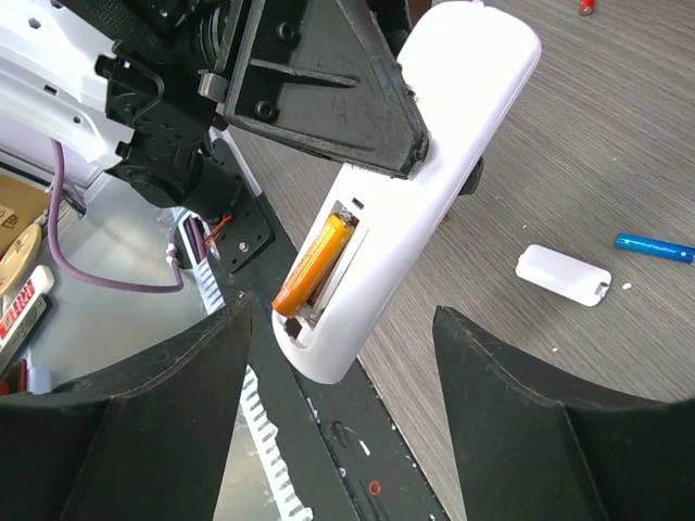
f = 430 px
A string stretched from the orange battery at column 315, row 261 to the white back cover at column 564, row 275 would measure 21.3 centimetres.
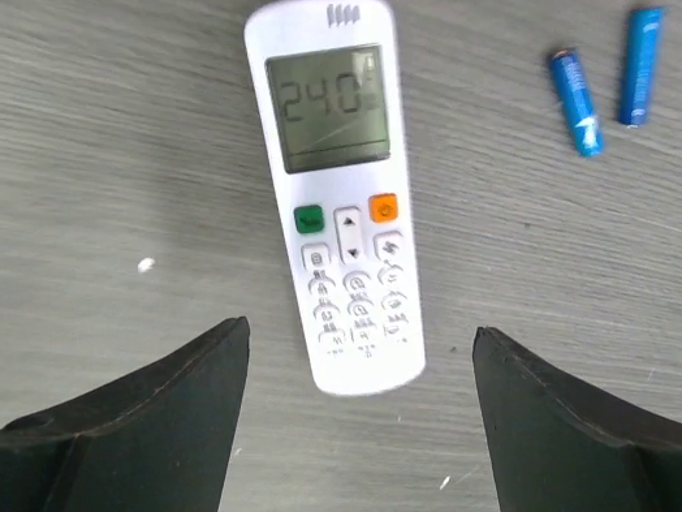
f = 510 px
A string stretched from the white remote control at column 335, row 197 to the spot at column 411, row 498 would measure 17.5 centimetres.
